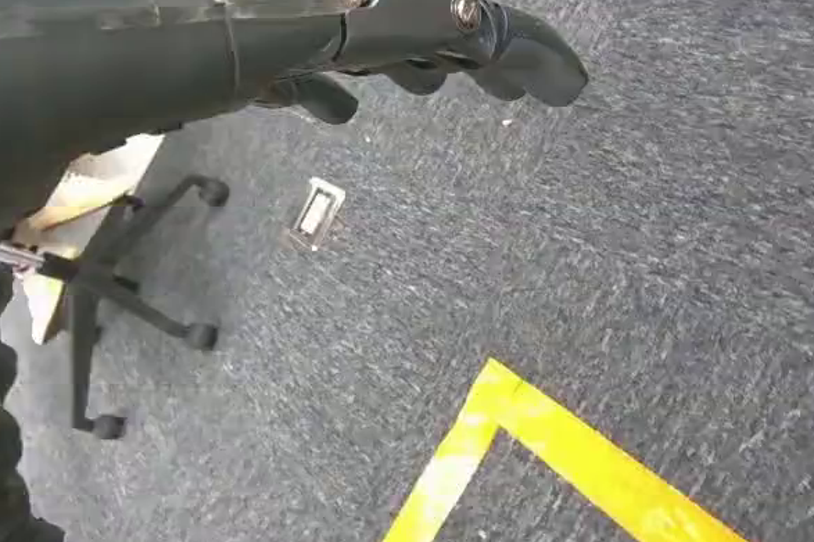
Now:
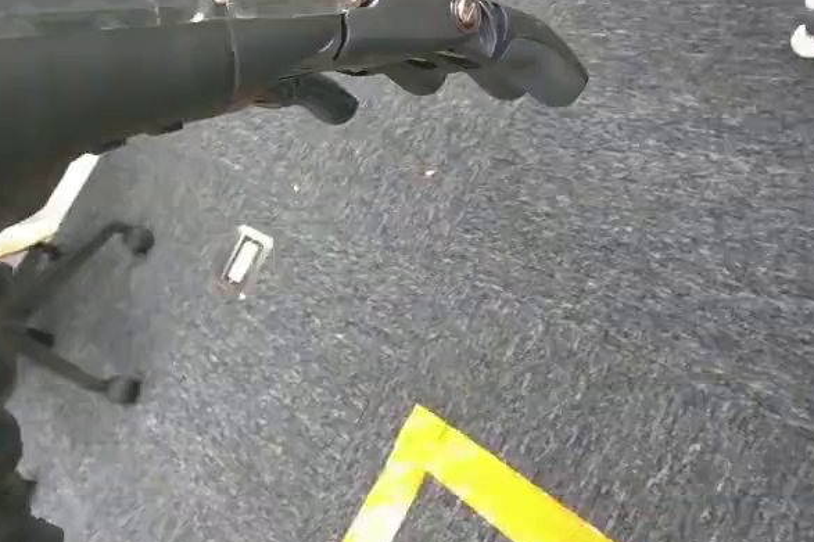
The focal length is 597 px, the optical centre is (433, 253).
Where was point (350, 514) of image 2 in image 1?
[420, 464]
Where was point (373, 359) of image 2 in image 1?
[446, 312]
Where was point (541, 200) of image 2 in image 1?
[627, 149]
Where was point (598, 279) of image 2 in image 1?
[688, 232]
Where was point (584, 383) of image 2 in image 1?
[670, 341]
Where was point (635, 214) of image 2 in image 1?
[733, 162]
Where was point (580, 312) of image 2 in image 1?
[668, 267]
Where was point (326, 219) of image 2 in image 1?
[399, 171]
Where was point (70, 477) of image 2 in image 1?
[154, 416]
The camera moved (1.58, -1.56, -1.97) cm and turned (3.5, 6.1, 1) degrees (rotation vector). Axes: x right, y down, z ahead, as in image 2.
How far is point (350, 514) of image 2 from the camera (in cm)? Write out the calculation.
In image 1: (420, 464)
Lens distortion: small
Without the rotation = (420, 464) rotated by (-3.5, -6.1, -1) degrees = (359, 509)
Parallax in x = 359 − 350 = 9 px, too small to triangulate
Estimated depth ≈ 72.5 cm
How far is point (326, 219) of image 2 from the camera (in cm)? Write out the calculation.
In image 1: (399, 171)
Lens distortion: small
Without the rotation = (399, 171) rotated by (-3.5, -6.1, -1) degrees = (334, 208)
Parallax in y = 208 − 219 = -11 px
Pixels from centre = 208 − 253 = -45 px
Depth = (focal length × move down − pixels from centre × move ahead) / parallax = (597 × (-1.56) − (-45) × (-1.97)) / (-11) = (-931.32 − 88.65) / (-11) = -1019.97 / (-11) = 92.7 cm
